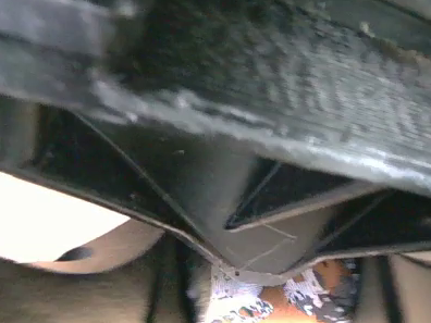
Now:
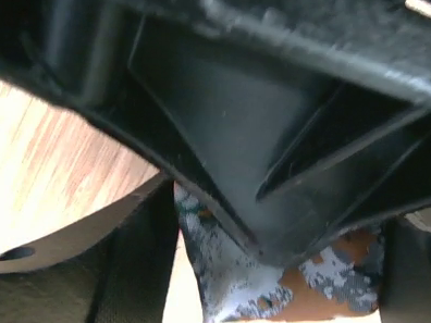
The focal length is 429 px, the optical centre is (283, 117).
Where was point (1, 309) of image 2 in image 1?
on the gripper
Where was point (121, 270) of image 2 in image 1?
on the gripper
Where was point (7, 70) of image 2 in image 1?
moved
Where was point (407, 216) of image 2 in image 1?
on the gripper
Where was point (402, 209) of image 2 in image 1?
on the gripper
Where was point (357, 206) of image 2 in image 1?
on the gripper
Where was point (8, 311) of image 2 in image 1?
on the gripper
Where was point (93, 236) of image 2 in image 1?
on the gripper
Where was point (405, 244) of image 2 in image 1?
on the gripper
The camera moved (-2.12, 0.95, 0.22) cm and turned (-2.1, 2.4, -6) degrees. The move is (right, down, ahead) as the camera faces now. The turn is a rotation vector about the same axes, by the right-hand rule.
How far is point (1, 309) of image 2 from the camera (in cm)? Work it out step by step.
In image 1: it moves with the camera, so can't triangulate
Depth by eye: about 5.0 cm
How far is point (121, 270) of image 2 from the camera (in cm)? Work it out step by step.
In image 1: it moves with the camera, so can't triangulate
Depth by eye: about 8.8 cm
